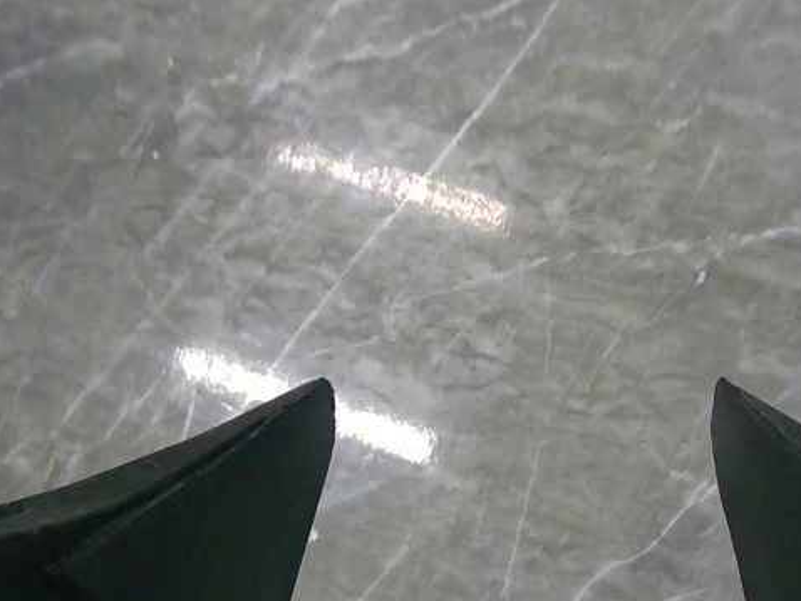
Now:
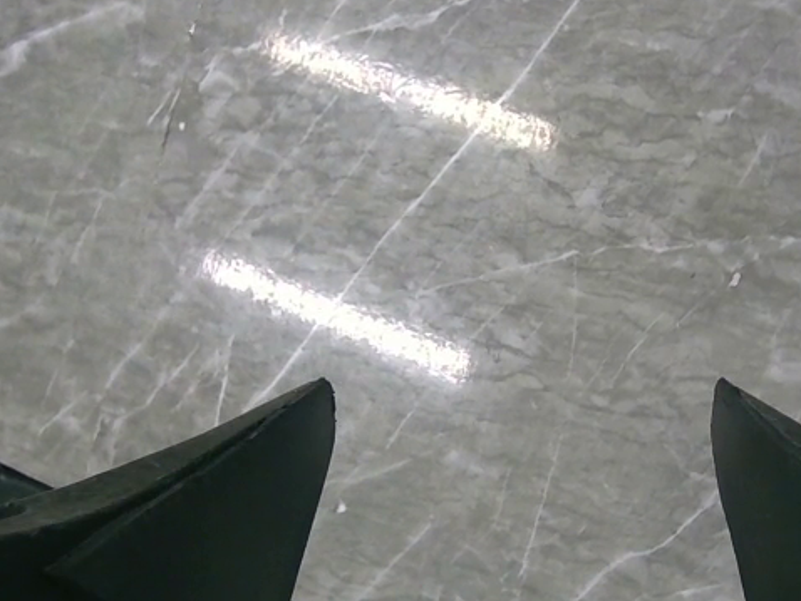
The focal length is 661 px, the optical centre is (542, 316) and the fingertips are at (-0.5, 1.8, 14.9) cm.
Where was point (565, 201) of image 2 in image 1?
[535, 211]
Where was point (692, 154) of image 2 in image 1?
[653, 163]
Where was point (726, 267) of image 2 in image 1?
[691, 265]
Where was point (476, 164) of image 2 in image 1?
[448, 180]
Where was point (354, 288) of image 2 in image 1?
[328, 305]
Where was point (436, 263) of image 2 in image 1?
[410, 276]
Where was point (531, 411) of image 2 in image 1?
[508, 419]
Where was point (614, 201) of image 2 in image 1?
[581, 209]
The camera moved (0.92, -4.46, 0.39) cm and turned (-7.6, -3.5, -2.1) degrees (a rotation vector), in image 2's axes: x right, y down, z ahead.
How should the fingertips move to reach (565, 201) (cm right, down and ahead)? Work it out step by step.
In image 1: (535, 211)
Lens distortion: small
With the camera's turn undone = (535, 211) rotated by (7.6, 3.5, 2.1) degrees = (581, 119)
Disparity in y = 119 - 201 = -82 px
Pixels from centre = 119 - 316 = -197 px
Depth = (focal length × move down - pixels from centre × move ahead) / disparity = (661 × (-4.46) - (-197) × 0.39) / (-82) = (-2948.06 - (-76.83)) / (-82) = -2871.23 / (-82) = 35.0 cm
Right of the camera = (x - centre x) × depth / focal length = (565 - 542) × 35.0 / 661 = 1.2 cm
Down from the camera = (y - centre y) × depth / focal length = (201 - 316) × 35.0 / 661 = -6.1 cm
Offset = (right, down, depth) - fingertips = (1.2, -6.1, 35.0) - (-0.5, 1.8, 14.9) = (1.7, -7.9, 20.1) cm
Is that point where the fingertips would close? no
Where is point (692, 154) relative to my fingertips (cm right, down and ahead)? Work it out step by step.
In image 1: (653, 163)
Lens distortion: small
With the camera's turn undone = (653, 163) rotated by (7.6, 3.5, 2.1) degrees = (708, 70)
Disparity in y = 70 - 154 = -84 px
Pixels from centre = 70 - 316 = -246 px
Depth = (focal length × move down - pixels from centre × move ahead) / disparity = (661 × (-4.46) - (-246) × 0.39) / (-84) = (-2948.06 - (-95.94)) / (-84) = -2852.12 / (-84) = 34.0 cm
Right of the camera = (x - centre x) × depth / focal length = (692 - 542) × 34.0 / 661 = 7.7 cm
Down from the camera = (y - centre y) × depth / focal length = (154 - 316) × 34.0 / 661 = -8.3 cm
Offset = (right, down, depth) - fingertips = (7.7, -8.3, 34.0) - (-0.5, 1.8, 14.9) = (8.2, -10.1, 19.1) cm
Is that point where the fingertips would close? no
